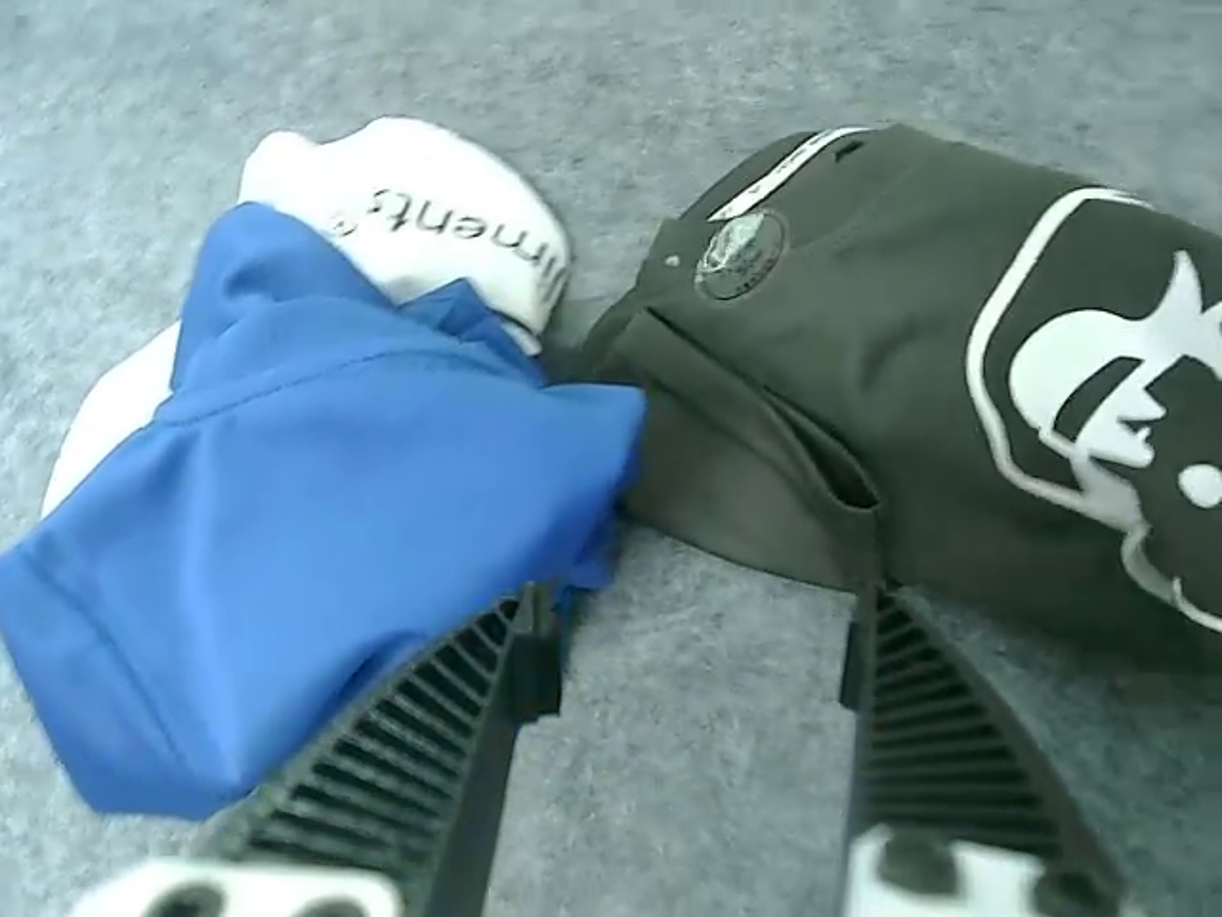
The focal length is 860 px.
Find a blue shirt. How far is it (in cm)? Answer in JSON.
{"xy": [323, 516], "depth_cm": 20.2}
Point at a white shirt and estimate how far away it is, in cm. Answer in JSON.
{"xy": [430, 201], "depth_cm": 31.4}
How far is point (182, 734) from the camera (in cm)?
22.4
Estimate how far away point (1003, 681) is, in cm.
27.2
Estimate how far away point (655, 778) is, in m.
0.28
